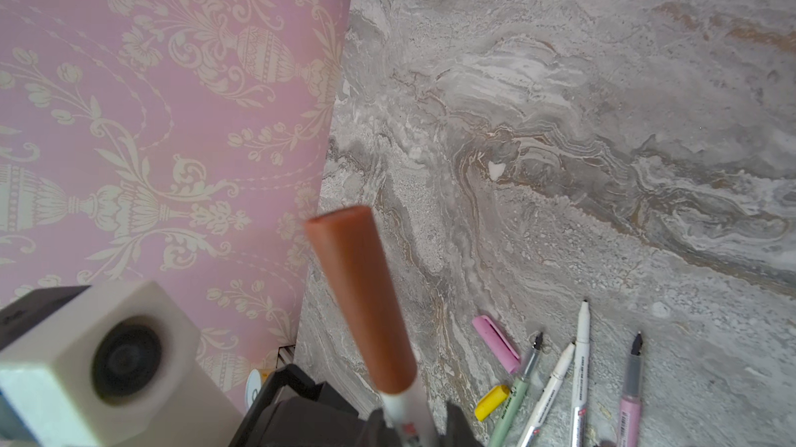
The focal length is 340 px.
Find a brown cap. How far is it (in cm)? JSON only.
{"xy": [342, 233], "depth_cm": 5.6}
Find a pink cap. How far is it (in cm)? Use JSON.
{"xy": [488, 331], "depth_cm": 32.0}
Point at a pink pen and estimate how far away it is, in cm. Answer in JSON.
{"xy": [631, 405], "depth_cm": 23.1}
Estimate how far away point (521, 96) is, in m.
0.33
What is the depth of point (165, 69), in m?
0.50
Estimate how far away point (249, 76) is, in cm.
57.7
